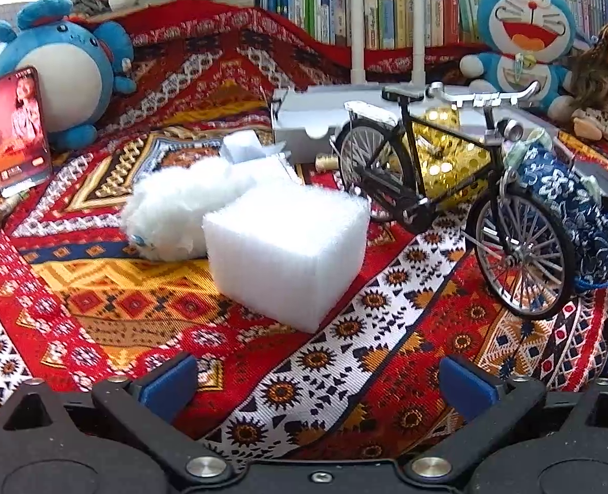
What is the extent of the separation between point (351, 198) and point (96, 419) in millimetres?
144

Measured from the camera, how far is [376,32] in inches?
23.92

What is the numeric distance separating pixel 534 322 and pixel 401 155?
0.389 ft

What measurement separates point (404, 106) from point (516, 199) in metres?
0.08

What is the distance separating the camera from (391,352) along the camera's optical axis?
0.16 metres

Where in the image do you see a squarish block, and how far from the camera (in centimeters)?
(286, 252), 15.4 centimeters

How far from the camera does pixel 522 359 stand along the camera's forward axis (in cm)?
15.2

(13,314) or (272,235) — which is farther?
(13,314)

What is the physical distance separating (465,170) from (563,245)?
11.4cm

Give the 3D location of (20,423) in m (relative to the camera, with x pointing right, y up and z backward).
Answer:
(-0.069, -0.041, -0.066)

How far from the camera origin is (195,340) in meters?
0.17

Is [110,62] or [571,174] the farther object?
[110,62]

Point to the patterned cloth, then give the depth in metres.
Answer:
[324,376], 0.153 metres

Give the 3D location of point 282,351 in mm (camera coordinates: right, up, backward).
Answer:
(-10, -46, -165)

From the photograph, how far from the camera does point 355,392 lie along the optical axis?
14.9cm

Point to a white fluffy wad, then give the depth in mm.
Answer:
(175, 211), 211 mm

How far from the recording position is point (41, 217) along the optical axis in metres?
0.30

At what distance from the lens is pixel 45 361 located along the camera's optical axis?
159mm

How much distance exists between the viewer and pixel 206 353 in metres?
0.16

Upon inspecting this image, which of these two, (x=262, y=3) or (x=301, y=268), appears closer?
(x=301, y=268)
